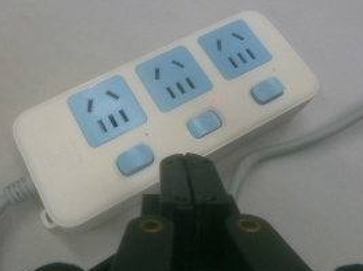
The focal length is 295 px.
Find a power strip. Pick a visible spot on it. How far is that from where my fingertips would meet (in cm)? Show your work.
Where the fingertips would meet: pixel (180, 174), depth ≈ 11.2 cm
Power strip: pixel (162, 111), depth ≈ 16.0 cm
Forward = object depth - fingertip depth = 16.0 - 11.2 = 4.8 cm
Right of the fingertips ≈ -0.6 cm
Down from the fingertips ≈ -3.2 cm
Straight-line distance = sqrt(forward^2 + right^2 + down^2) = sqrt(4.8^2 + (-0.6)^2 + (-3.2)^2) = 5.8 cm
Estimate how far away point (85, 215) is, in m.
0.14
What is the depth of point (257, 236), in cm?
6.6
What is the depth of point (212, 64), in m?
0.17
